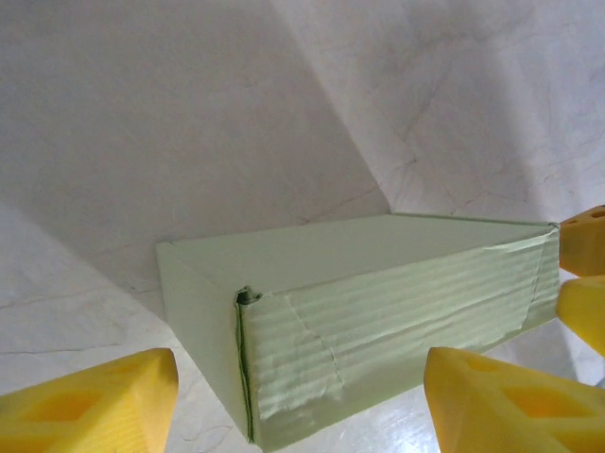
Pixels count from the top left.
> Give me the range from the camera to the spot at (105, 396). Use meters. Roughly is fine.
about 0.07 meters
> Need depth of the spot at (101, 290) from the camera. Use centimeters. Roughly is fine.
about 16 centimeters
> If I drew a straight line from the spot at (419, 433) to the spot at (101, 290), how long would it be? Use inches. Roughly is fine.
about 10 inches
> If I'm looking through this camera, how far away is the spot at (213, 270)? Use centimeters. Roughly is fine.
about 12 centimeters
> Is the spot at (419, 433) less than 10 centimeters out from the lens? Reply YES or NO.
NO
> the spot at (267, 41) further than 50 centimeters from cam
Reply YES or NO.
NO
